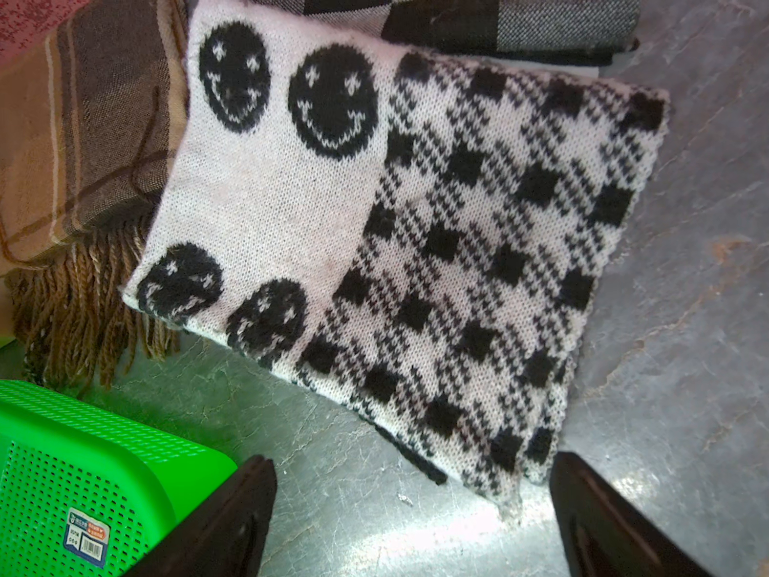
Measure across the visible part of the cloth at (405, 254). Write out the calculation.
Actual span ≈ 29.9 cm
Edge pixels: (164, 195), (589, 300)
Apparent span = √((589 - 164)² + (300 - 195)²) = 438 px
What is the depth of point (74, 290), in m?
0.32
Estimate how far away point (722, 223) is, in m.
0.20
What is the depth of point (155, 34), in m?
0.30
